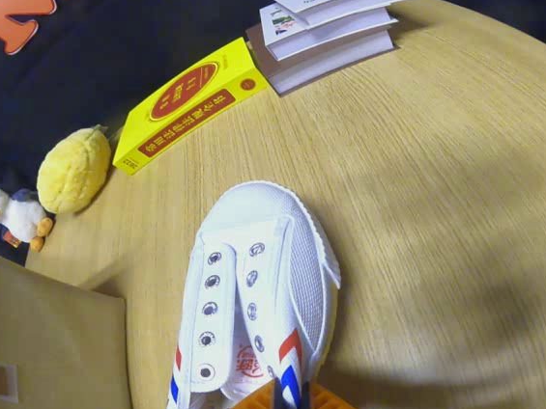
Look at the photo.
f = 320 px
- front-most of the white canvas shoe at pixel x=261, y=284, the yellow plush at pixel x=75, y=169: The white canvas shoe.
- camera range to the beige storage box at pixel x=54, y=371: 19.4 centimetres.
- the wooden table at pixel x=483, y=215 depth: 17.3 centimetres.
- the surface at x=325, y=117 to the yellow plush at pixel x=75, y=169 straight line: 41.9 centimetres.
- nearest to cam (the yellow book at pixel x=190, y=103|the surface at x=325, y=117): The surface at x=325, y=117.
